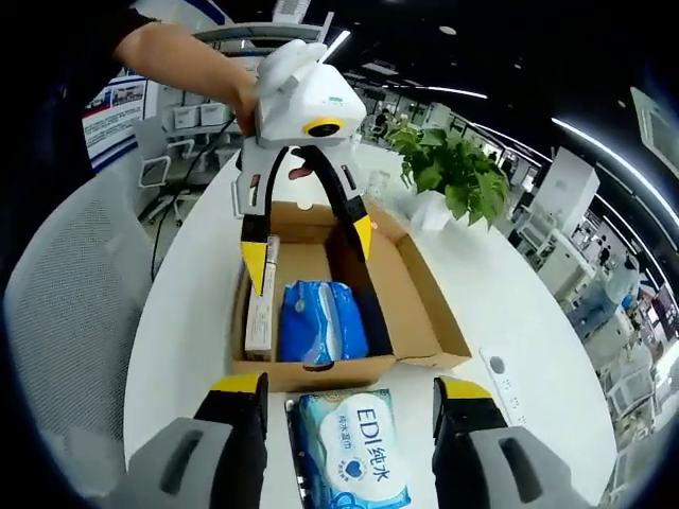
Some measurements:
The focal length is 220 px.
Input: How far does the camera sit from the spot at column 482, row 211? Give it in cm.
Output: The depth is 51.3 cm.
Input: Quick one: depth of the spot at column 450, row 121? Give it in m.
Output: Roughly 4.821 m from the viewpoint.
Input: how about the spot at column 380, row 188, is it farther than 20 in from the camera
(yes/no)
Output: yes
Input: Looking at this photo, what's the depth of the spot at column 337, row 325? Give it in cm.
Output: Its depth is about 25.0 cm.
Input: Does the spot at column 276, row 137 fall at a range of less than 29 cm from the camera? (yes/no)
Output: yes
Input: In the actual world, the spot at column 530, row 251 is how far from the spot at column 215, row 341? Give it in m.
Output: They're about 3.492 m apart.
